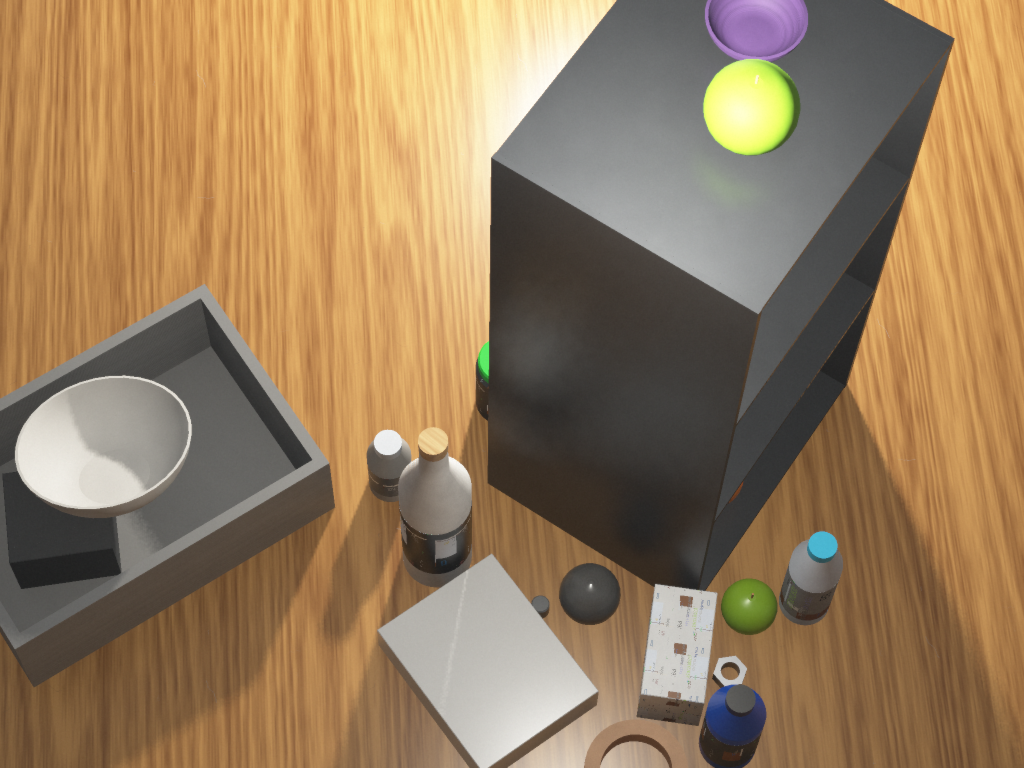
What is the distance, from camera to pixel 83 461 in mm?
2640

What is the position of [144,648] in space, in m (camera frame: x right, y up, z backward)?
(-0.397, -0.285, -2.637)

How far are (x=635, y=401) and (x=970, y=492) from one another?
1.898 ft

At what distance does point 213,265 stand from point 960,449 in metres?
0.884

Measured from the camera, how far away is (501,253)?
7.349 feet

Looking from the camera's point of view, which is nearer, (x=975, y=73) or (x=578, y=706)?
(x=578, y=706)

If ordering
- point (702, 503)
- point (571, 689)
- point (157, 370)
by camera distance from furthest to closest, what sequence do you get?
point (157, 370), point (571, 689), point (702, 503)

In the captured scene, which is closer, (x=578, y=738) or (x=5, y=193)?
(x=578, y=738)

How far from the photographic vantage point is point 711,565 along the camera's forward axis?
2681 mm

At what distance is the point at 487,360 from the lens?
267.3 cm

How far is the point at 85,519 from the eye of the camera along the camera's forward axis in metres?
2.616

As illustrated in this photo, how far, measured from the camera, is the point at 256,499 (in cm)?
258.5

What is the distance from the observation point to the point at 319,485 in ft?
8.653

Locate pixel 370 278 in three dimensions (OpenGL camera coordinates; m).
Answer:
(-0.164, 0.123, -2.840)

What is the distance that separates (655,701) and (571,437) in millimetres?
301

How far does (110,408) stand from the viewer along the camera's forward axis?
104.57 inches

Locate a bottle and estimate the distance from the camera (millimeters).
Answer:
(732, 727), 2484 millimeters

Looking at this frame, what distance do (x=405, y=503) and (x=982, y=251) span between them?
80.2 cm
